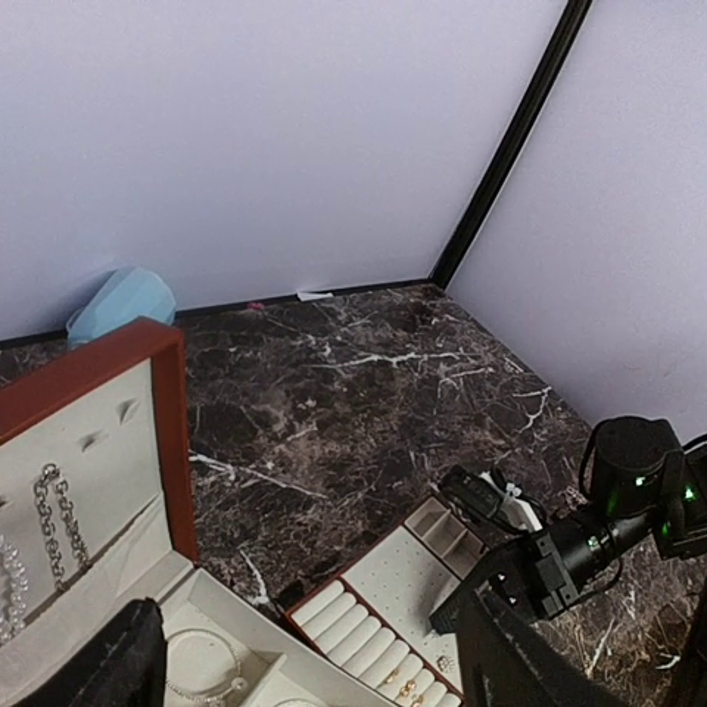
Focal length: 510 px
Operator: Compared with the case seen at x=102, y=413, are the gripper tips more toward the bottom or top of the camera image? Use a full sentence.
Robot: The gripper tips are nearer the bottom of the camera image than the case seen at x=102, y=413.
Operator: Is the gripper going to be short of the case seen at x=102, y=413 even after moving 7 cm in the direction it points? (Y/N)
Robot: Y.
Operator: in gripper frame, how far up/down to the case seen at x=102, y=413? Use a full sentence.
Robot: The up/down offset of the case seen at x=102, y=413 from the tool axis, in the tool frame, is 2.7 cm down.
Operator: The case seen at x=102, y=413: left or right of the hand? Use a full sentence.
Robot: With respect to the fingers, the case seen at x=102, y=413 is located on the left.
